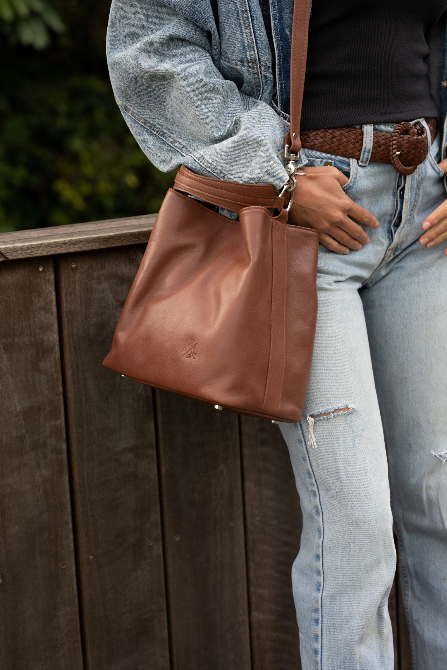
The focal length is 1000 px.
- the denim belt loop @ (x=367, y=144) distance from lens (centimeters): 131
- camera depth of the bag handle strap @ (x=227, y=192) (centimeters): 128
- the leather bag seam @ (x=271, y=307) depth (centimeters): 128
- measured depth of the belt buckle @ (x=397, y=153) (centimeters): 131
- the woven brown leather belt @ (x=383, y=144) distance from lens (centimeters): 131
